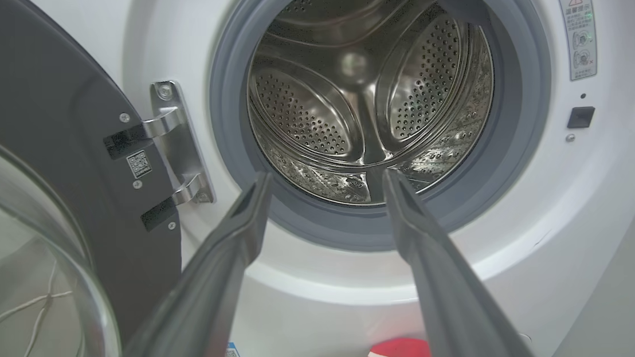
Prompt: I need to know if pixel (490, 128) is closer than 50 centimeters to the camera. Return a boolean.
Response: True

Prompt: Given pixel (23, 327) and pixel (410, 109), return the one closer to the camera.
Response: Pixel (23, 327)

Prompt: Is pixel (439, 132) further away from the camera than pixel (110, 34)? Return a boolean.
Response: True

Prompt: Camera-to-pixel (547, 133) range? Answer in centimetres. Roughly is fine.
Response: 28 centimeters

